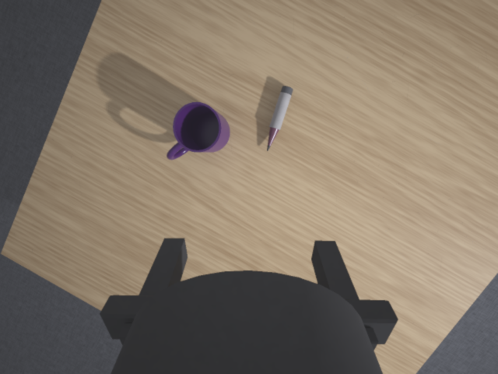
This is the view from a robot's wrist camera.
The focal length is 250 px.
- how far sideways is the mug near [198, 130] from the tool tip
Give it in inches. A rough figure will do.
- 3 in to the left
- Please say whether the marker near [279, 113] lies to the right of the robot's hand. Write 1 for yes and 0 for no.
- 1
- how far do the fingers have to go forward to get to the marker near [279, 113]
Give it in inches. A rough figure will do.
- 11 in
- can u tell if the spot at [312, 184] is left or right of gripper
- right
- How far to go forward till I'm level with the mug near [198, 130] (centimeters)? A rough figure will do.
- 30 cm
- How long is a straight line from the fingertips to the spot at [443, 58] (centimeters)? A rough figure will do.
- 44 cm
